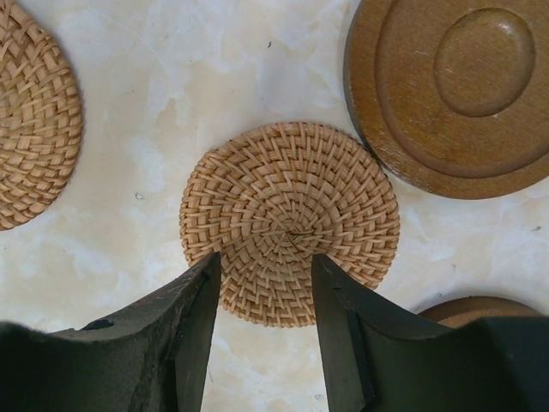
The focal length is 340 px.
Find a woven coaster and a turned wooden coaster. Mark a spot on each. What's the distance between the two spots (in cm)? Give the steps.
Woven coaster: pixel (40, 119), depth ≈ 14.0 cm
Turned wooden coaster: pixel (455, 313), depth ≈ 15.7 cm
Gap across the image ≈ 20.4 cm
Depth gap = 15.7 - 14.0 = 1.7 cm
Total distance = √(gap across the image² + depth gap²) = √(20.4² + 1.7²) = 20.5 cm
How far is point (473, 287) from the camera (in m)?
0.16
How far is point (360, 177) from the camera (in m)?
0.15
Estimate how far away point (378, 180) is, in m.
0.15
